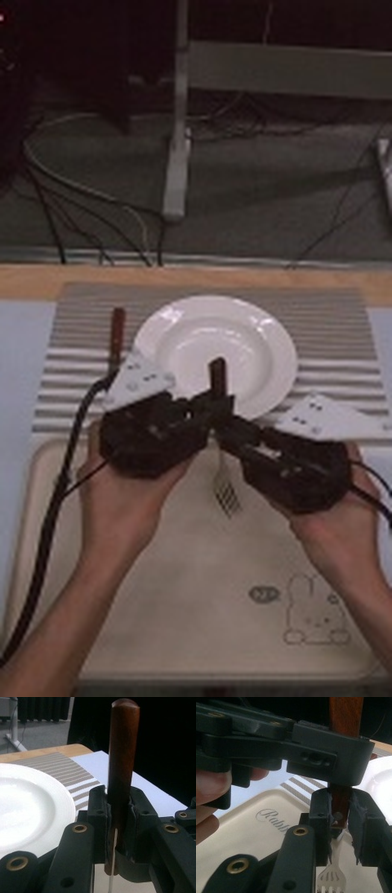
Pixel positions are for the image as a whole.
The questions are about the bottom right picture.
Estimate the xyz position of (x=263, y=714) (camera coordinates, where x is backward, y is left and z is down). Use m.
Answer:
(-0.115, 0.019, -0.051)

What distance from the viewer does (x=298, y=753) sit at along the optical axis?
0.068 metres

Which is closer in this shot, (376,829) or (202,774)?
(376,829)

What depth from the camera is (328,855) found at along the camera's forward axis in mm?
78

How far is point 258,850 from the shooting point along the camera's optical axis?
25.8 cm

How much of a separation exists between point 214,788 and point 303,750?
50mm

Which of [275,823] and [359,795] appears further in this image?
[275,823]

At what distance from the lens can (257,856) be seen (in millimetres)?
252

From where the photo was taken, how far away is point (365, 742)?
0.221 ft

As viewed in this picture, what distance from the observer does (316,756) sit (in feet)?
0.222

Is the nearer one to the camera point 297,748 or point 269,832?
point 297,748

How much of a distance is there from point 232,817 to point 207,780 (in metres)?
0.239

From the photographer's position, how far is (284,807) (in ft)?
1.028

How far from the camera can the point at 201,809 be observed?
122mm

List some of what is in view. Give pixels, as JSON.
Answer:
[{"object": "metal tines", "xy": [332, 877]}]

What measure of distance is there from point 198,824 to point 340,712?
11.6 cm

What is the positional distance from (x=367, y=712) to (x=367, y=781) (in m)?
1.272

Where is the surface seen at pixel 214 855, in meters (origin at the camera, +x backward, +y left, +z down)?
(-0.268, 0.110, 0.085)
